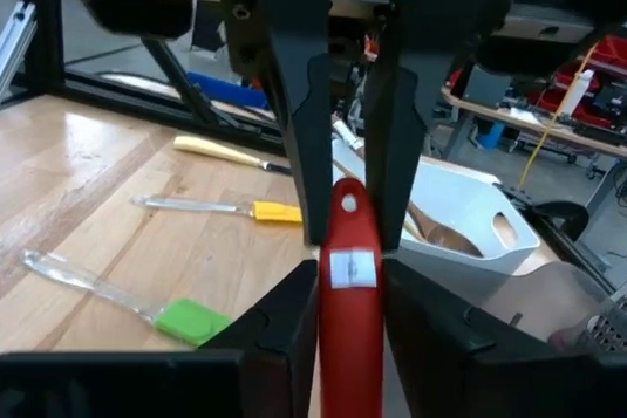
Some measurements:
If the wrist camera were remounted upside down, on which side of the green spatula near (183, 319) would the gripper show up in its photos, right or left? left
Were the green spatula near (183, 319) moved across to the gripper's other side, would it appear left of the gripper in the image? no
